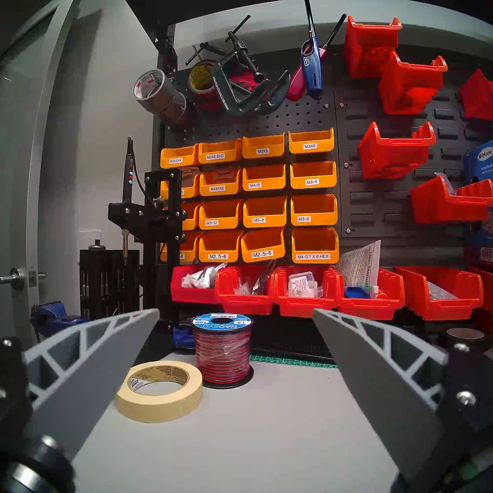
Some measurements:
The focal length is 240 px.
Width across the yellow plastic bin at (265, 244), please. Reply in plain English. It's about 3.6 in across.
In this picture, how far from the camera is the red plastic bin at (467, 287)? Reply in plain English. Estimated at 13.4 in.
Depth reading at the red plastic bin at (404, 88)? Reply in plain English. The camera is 15.3 in from the red plastic bin at (404, 88).
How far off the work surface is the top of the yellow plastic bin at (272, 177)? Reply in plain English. It reaches 14.6 in.
